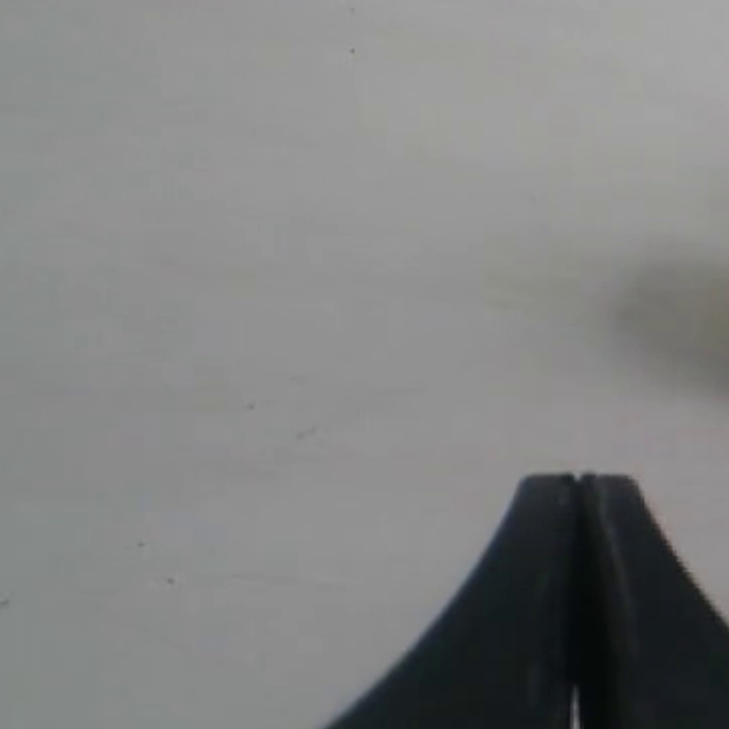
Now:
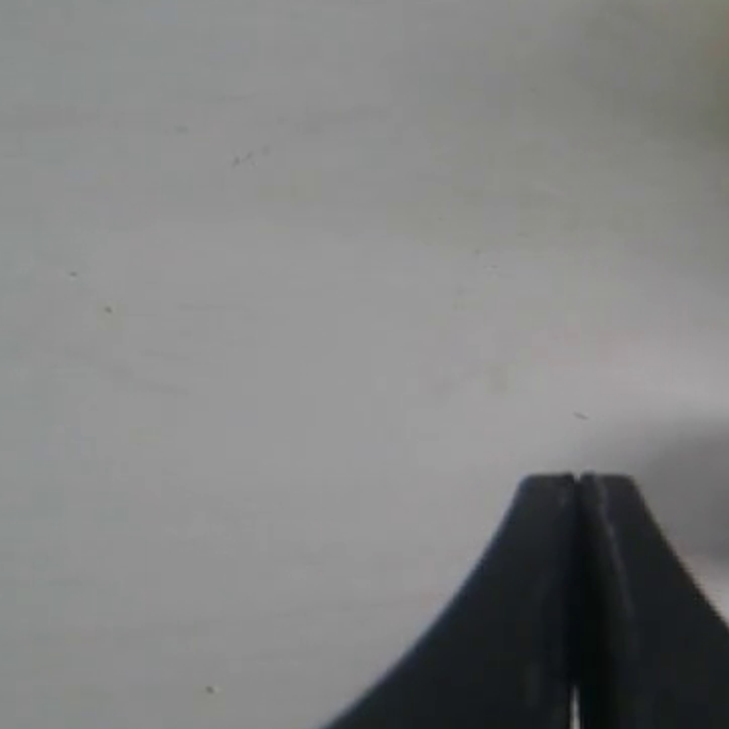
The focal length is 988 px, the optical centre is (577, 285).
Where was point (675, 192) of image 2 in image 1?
[709, 468]
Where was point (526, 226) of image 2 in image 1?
hidden
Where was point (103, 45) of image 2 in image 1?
[197, 332]
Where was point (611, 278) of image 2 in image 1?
hidden
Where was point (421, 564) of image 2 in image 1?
out of view
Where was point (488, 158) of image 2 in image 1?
[534, 434]
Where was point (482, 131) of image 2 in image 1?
[529, 409]
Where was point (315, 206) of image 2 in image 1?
[374, 480]
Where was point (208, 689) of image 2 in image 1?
out of view
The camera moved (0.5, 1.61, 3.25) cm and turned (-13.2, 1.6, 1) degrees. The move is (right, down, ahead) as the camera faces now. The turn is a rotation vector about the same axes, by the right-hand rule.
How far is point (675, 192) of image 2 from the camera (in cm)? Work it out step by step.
In image 1: (709, 468)
Lens distortion: small
Corrected for the turn = (709, 468) rotated by (13.2, -1.6, -1) degrees = (680, 236)
Disparity in y = 236 − 192 = 44 px
Pixels from centre = 236 − 285 = -49 px
Depth = (focal length × move down − pixels from centre × move ahead) / disparity = (988 × 1.61 − (-49) × 3.25) / 44 = (1590.68 − (-159.25)) / 44 = 1749.93 / 44 = 39.8 cm
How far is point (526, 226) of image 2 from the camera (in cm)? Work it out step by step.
In image 1: hidden, so can't triangulate
Depth by eye ≈ 37.1 cm
